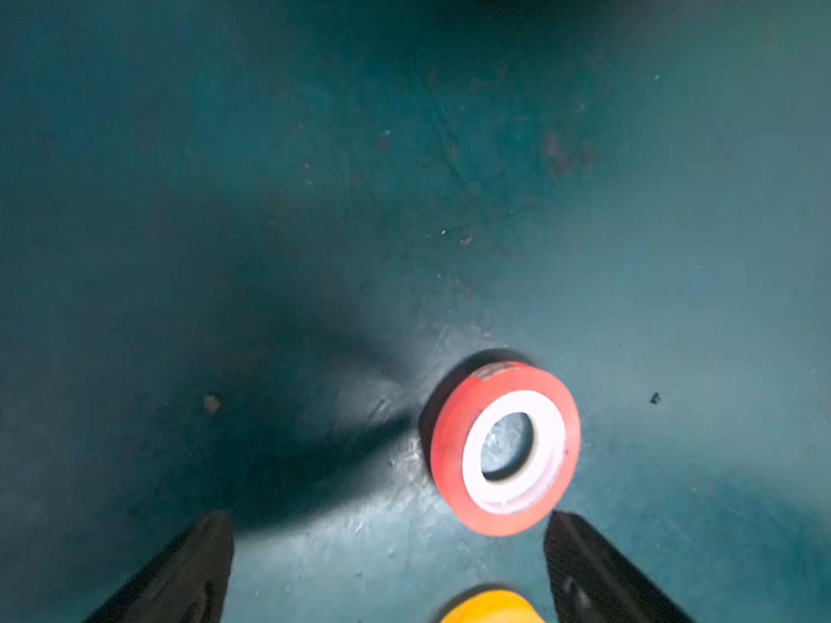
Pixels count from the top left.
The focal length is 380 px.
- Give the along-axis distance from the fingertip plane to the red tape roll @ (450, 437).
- 1.0 in
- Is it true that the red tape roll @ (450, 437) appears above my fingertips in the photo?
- yes
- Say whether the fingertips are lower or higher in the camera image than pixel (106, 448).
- lower
